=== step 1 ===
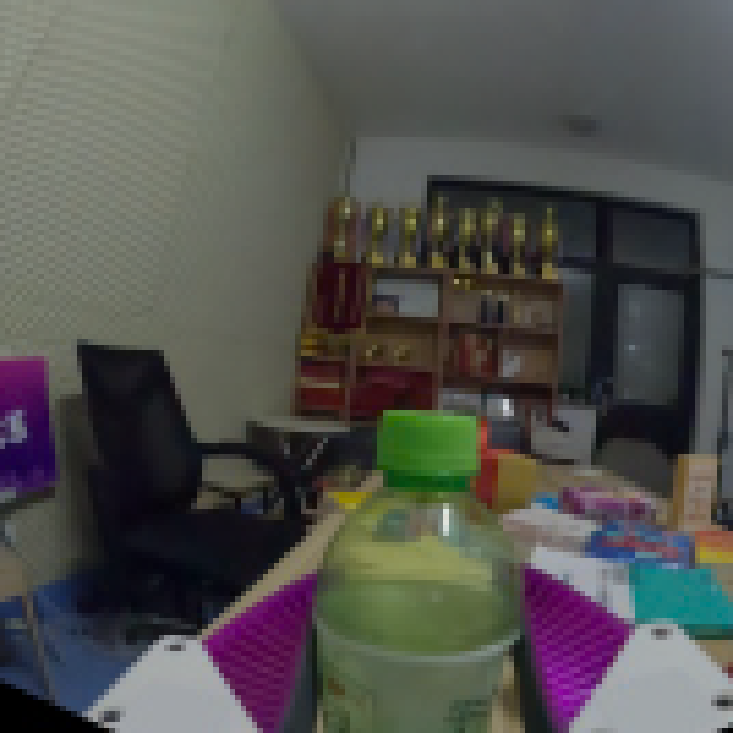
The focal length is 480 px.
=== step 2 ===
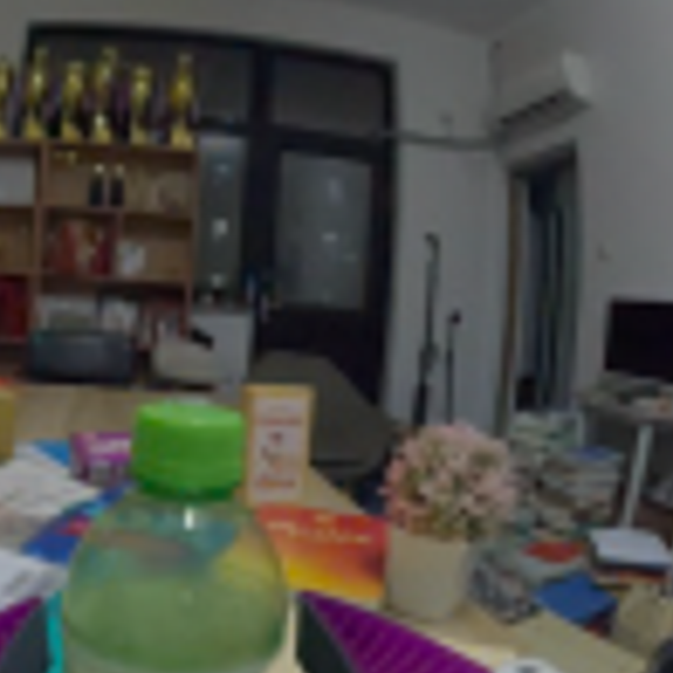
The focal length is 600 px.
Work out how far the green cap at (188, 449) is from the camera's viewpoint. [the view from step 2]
0.12 m
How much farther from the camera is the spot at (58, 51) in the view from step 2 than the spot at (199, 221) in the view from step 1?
0.94 m
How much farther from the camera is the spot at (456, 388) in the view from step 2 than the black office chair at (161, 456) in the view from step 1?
2.51 m
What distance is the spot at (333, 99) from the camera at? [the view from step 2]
3.52 m
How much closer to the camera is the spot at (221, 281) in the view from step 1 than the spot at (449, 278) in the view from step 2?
1.59 m
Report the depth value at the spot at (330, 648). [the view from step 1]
0.10 m
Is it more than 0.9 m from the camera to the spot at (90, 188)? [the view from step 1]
Yes
